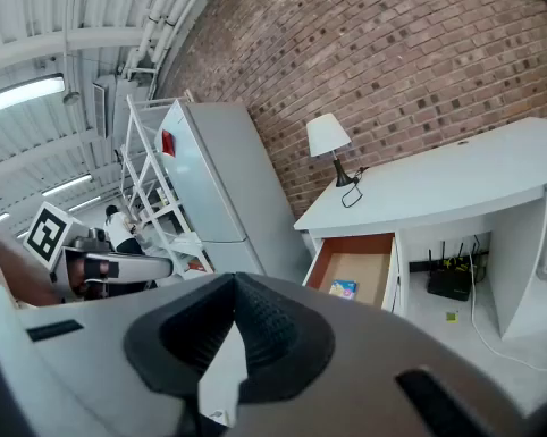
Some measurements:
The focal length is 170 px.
Between point <269, 95> and point <84, 211>, the one that comes first in depth is point <269, 95>.
The camera's distance to point <354, 229> comes out to 22.0 inches.
In camera coordinates, point <167, 153> has a depth of 35.6 inches.
Between point <355, 82> and point <386, 255>, the one that lies farther from the camera is point <355, 82>.
The camera's distance to point <354, 296> comes out to 23.6 inches.
The distance from point <354, 296> to point <386, 255> is 7.8 inches.
